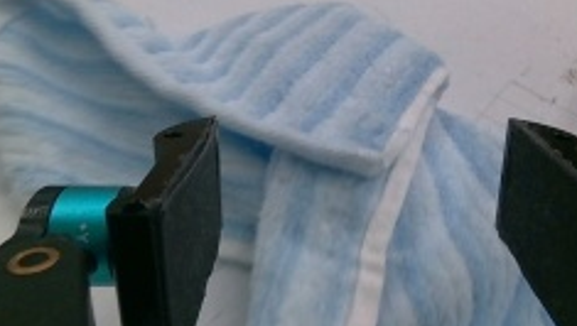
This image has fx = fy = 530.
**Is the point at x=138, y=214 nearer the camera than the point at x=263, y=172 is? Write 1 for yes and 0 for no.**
1

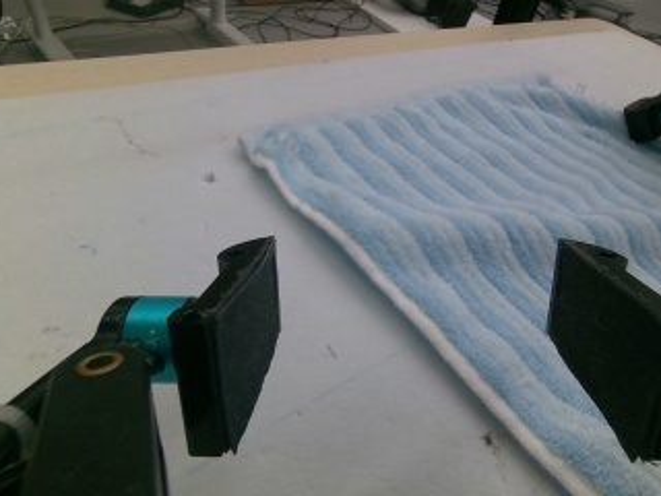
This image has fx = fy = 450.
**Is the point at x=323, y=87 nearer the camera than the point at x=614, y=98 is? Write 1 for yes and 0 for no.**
1

